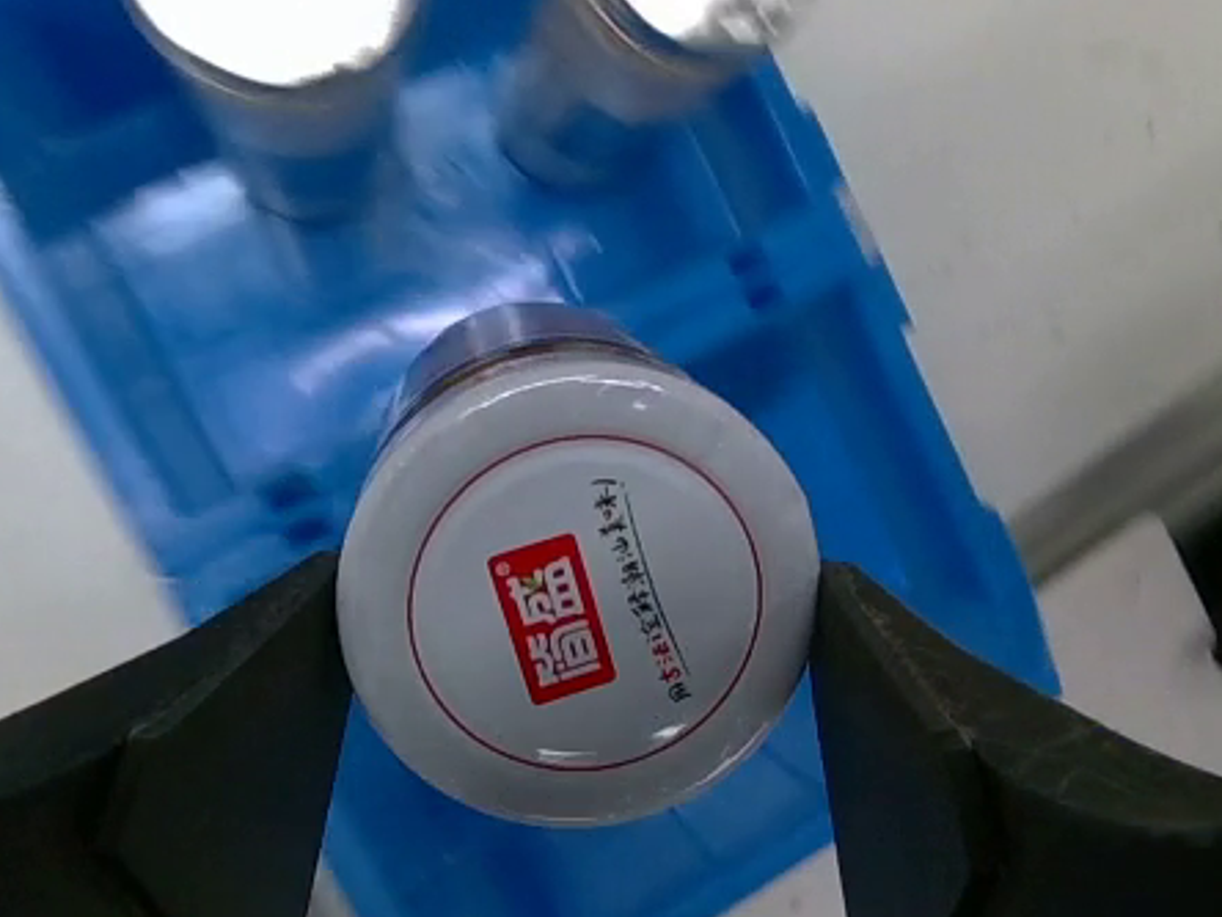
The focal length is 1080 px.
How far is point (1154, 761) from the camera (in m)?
0.081
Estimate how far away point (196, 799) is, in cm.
9.3
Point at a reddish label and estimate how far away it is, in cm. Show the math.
Location: (551, 623)
Opposite edges: (530, 547), (576, 691)
Apparent span = √((576 − 530)² + (691 − 547)²) = 151 px
Physical span ≈ 1.9 cm
Distance = focal length × physical span ÷ apparent span = 1080 × 1.9 ÷ 151 = 13.6 cm
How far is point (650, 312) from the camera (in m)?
0.285
